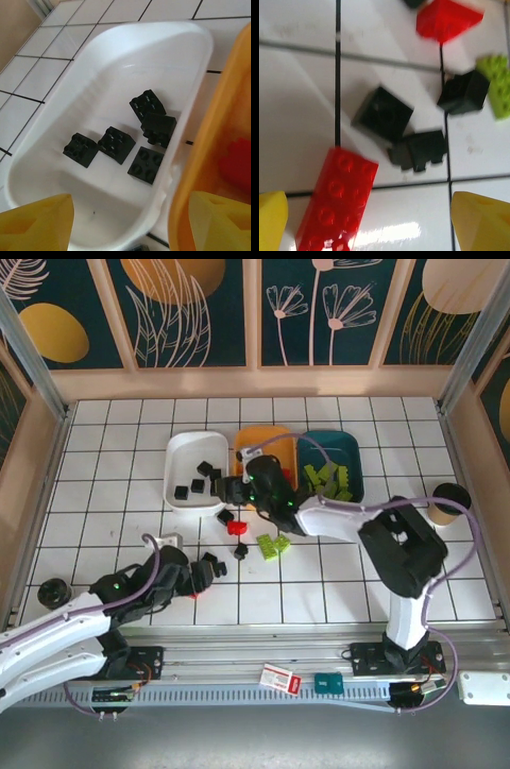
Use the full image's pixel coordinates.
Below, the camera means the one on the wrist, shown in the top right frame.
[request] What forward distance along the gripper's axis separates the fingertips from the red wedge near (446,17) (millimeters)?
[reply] Estimated 116 mm.
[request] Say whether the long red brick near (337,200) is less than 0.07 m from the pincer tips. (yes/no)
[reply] Yes
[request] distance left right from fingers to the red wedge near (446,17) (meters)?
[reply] Roughly 0.062 m right for the red wedge near (446,17).
